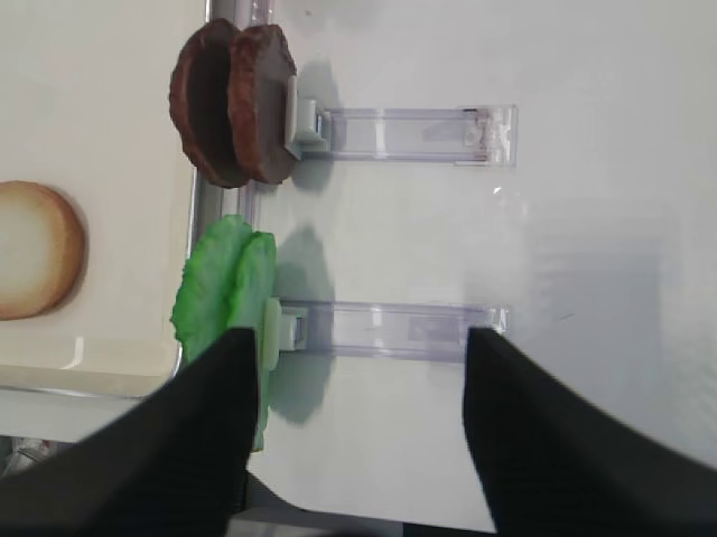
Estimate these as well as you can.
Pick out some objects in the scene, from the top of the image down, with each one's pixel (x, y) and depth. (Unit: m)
brown toy patty: [262, 65]; 0.279 m
brown toy patty: [199, 82]; 0.282 m
beige tray: [84, 86]; 0.386 m
clear plastic rail: [478, 134]; 0.345 m
clear plastic rail: [437, 333]; 0.340 m

